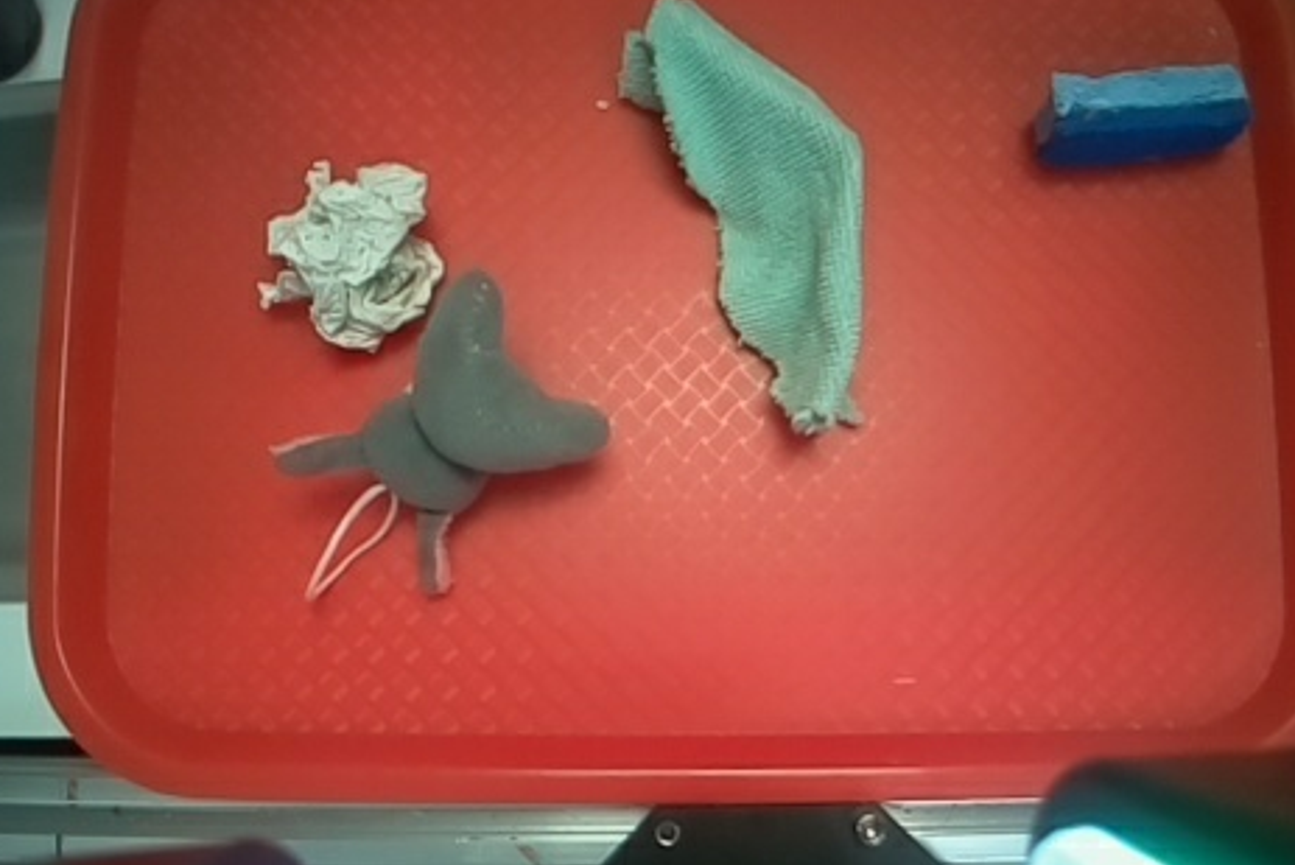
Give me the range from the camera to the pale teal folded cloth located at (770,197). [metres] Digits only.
0.272

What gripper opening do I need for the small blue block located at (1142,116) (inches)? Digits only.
1.1

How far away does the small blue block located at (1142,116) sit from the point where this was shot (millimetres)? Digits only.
272

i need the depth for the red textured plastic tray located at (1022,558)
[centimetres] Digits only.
28.6

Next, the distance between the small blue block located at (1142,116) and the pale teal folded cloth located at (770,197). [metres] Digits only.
0.117

